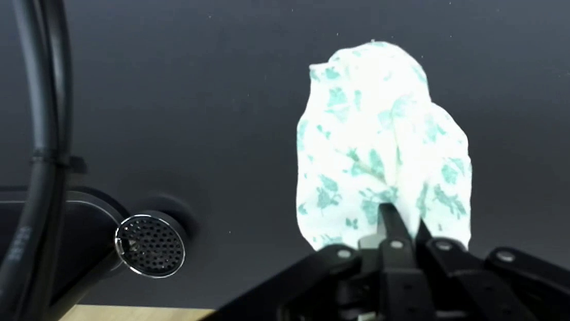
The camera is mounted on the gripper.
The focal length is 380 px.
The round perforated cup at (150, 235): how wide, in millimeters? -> 90 mm
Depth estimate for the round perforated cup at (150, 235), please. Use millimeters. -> 471 mm
